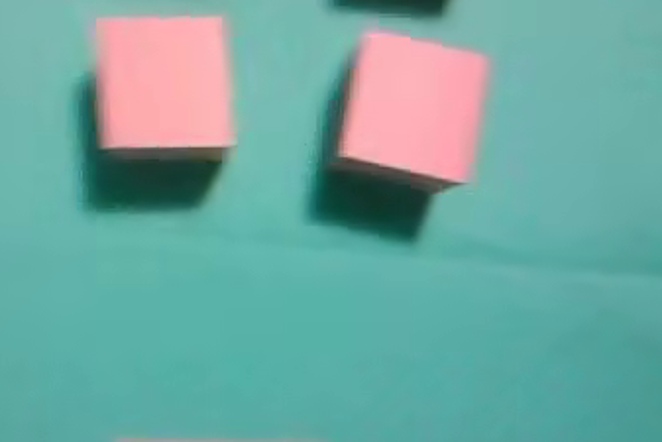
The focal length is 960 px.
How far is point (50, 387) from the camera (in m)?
0.255
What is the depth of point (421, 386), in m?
0.258
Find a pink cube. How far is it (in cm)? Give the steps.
Location: (415, 93)
Endpoints: (401, 179), (427, 42)
Span in pixels = sqrt((427 - 401)^2 + (179 - 42)^2) = 139 px
Real span ≈ 3.2 cm
Distance = focal length * real span / span in pixels = 960 * 3.2 / 139 = 22.1 cm
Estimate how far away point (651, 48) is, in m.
0.258
